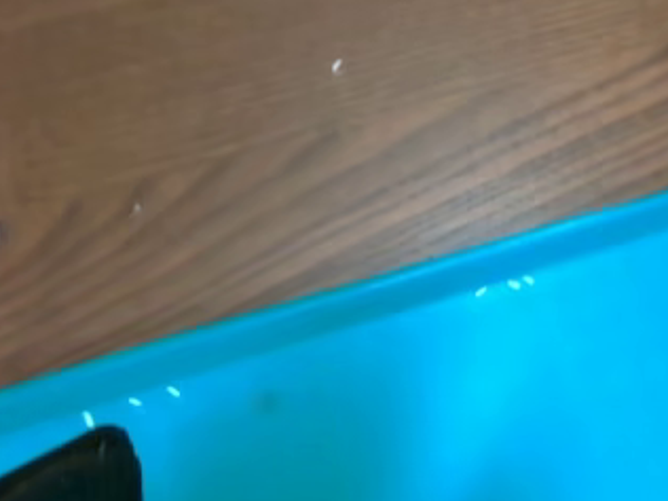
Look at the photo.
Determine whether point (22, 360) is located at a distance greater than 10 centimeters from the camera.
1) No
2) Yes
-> 2
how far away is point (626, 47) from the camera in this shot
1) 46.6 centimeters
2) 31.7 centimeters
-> 2
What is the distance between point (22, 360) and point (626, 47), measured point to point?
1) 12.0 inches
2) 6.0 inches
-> 1
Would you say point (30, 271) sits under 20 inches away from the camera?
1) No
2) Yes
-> 2
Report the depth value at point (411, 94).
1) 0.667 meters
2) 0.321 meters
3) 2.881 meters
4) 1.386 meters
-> 2
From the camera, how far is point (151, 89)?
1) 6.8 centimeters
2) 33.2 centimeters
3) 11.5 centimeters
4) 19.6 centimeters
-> 2
